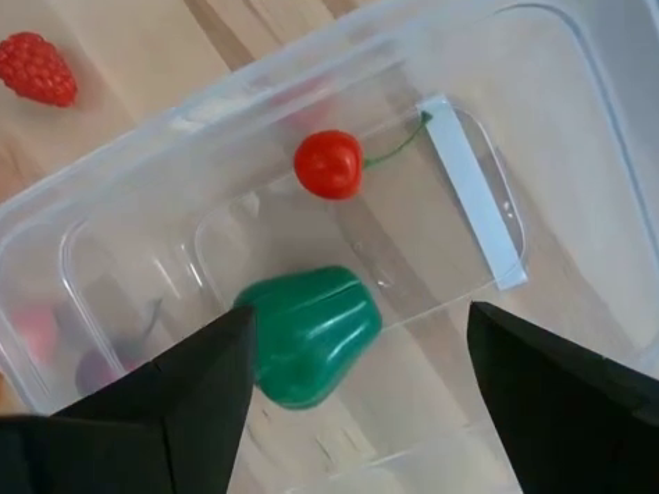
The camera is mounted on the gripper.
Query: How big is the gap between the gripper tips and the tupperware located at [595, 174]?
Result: 12.9 cm
